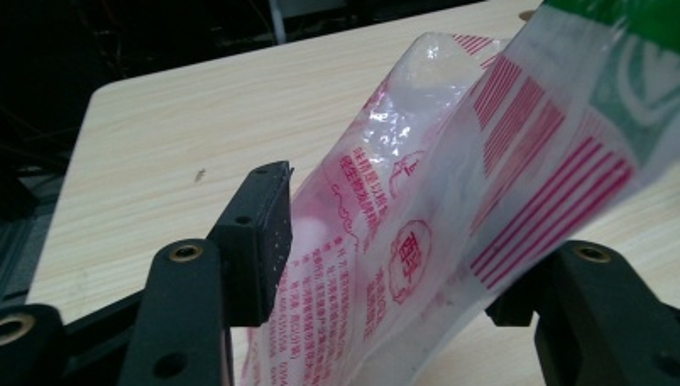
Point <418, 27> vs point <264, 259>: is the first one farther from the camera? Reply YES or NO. YES
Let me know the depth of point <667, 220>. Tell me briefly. I'd estimate 22.8 centimetres.
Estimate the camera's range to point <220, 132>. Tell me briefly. Estimated at 33.8 centimetres.
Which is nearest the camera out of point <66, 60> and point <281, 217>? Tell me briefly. Point <281, 217> is nearer.
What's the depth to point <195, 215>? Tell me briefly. Its depth is about 26.6 centimetres.
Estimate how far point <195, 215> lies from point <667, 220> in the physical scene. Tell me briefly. Best guess: 31.4 centimetres.
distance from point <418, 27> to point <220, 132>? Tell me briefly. Just about 29.6 centimetres.
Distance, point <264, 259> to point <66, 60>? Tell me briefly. Looks like 142.2 centimetres.
